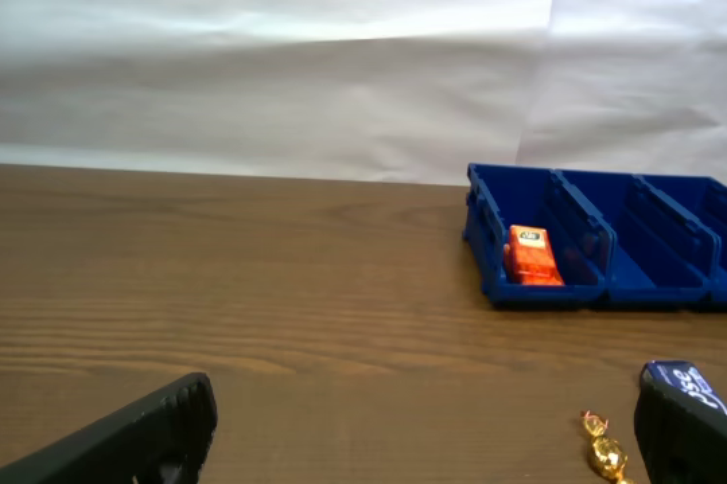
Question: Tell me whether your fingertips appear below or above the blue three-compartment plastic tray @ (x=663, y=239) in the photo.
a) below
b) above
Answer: a

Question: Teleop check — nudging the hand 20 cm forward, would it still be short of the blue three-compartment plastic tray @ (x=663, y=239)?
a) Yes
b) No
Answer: a

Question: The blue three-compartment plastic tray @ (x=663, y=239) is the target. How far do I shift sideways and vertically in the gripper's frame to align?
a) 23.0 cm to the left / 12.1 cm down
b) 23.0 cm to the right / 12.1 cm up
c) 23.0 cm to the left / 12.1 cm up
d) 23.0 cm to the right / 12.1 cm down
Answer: d

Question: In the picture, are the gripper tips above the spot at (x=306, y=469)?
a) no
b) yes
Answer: b

